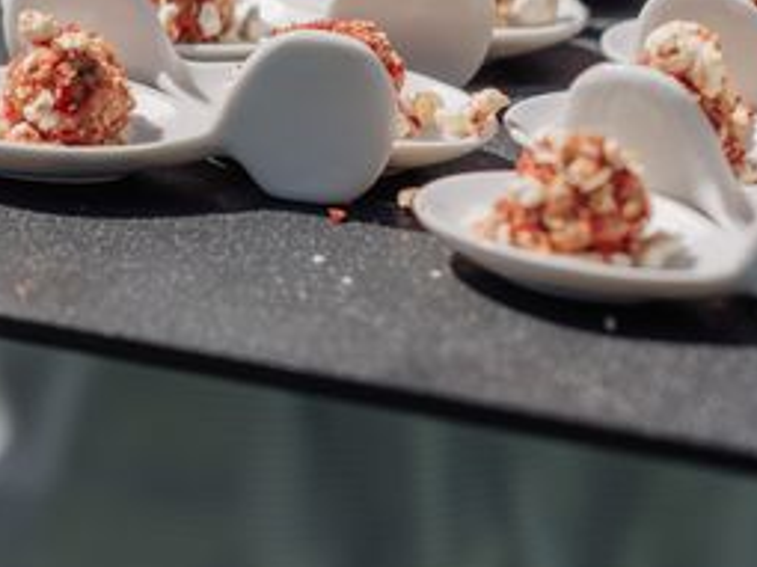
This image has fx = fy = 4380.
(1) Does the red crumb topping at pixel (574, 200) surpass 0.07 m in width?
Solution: no
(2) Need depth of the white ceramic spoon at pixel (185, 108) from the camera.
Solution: 0.947 m
